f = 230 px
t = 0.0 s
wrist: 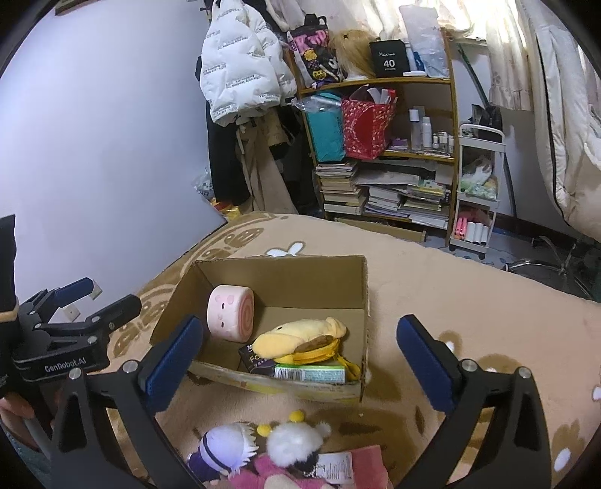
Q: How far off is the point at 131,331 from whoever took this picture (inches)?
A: 16
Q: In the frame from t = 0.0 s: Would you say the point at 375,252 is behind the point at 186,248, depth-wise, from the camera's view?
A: Nope
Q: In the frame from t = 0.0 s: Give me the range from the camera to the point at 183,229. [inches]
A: 49
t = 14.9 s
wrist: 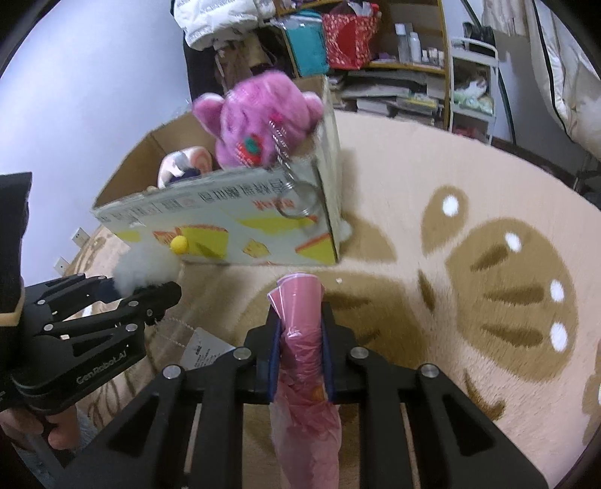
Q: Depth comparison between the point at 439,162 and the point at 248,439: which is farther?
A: point at 439,162
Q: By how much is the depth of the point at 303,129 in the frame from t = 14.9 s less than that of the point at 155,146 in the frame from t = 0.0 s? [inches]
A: 34
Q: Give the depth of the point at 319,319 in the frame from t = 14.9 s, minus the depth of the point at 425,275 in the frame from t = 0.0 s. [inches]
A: -10
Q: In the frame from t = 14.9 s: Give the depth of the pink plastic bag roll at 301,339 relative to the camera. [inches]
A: 4
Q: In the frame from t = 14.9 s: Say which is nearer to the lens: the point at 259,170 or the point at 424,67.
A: point at 259,170
